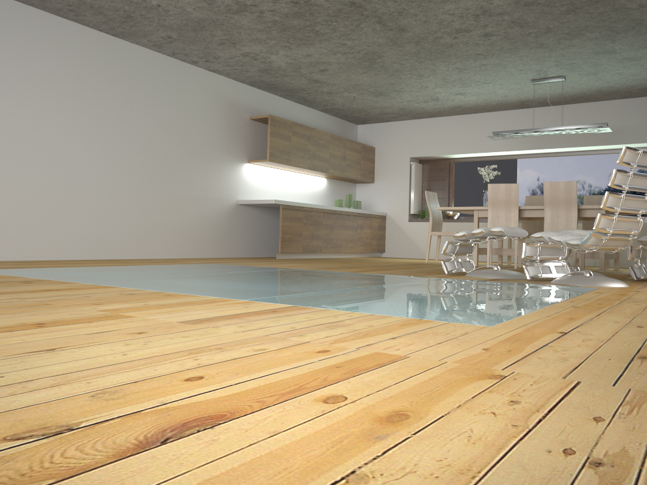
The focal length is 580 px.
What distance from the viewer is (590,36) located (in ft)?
19.4

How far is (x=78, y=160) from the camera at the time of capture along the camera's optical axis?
5.99 meters

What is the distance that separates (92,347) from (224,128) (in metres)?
6.67

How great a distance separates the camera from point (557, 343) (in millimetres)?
1665

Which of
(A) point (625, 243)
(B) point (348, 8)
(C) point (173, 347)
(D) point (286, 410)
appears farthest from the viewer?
(B) point (348, 8)

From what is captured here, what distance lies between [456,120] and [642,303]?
7225 millimetres

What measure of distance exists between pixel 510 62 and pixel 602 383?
20.8ft

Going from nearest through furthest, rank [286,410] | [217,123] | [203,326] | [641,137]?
[286,410]
[203,326]
[217,123]
[641,137]

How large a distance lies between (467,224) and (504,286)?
230 inches

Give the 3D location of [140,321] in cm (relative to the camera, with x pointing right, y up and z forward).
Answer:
(-59, -25, 187)

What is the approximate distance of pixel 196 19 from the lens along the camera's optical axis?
574cm

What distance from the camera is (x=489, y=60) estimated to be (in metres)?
6.76

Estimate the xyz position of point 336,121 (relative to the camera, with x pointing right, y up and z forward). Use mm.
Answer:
(230, 2133, 10159)

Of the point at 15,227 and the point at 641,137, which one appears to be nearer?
the point at 15,227

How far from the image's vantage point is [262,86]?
27.0ft

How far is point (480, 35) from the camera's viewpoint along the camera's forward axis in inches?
234

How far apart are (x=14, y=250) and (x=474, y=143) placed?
7014 mm

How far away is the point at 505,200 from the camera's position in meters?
6.96

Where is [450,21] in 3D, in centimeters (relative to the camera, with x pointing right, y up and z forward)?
(124, 216, 561)

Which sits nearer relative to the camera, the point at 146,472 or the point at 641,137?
the point at 146,472

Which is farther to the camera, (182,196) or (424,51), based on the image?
(182,196)

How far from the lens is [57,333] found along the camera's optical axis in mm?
1595

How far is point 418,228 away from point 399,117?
1.97 m
